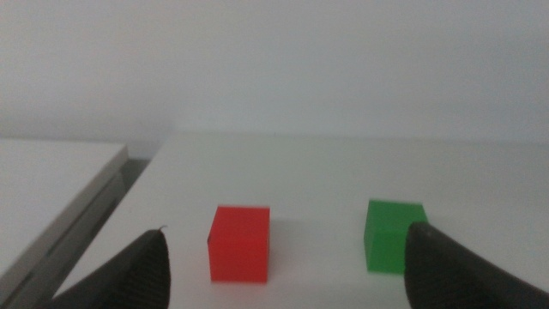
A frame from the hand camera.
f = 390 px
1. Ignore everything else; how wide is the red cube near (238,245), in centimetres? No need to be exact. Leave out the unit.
5
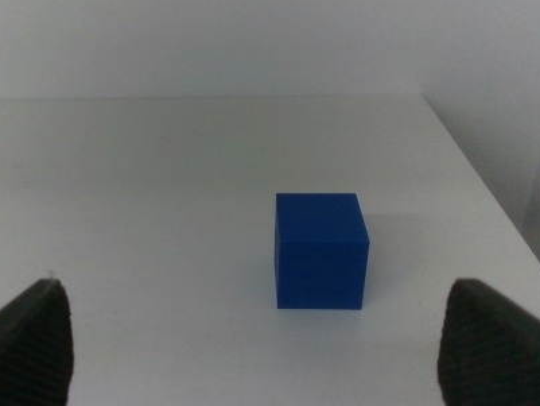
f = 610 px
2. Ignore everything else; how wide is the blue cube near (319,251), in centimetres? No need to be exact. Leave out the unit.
5
